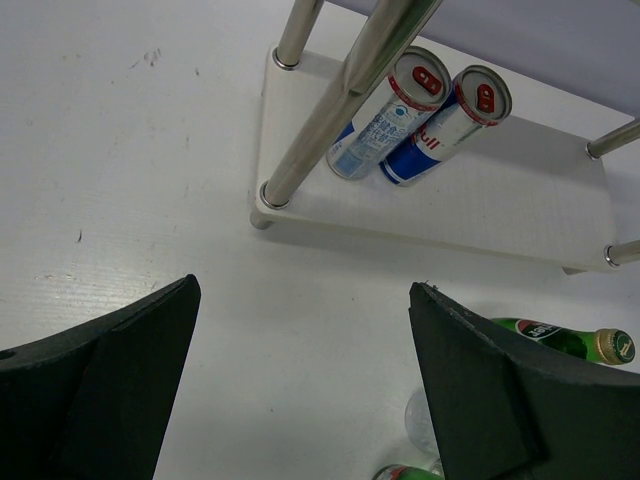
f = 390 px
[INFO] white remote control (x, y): white remote control not visible
[INFO] the shelf leg seen at (x=345, y=105) / pixel (x=162, y=323) distance: 16 centimeters
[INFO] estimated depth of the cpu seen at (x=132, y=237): no cpu in this image
[INFO] 3D dist pixel (x=628, y=141) to pixel (x=547, y=132): 10 centimeters
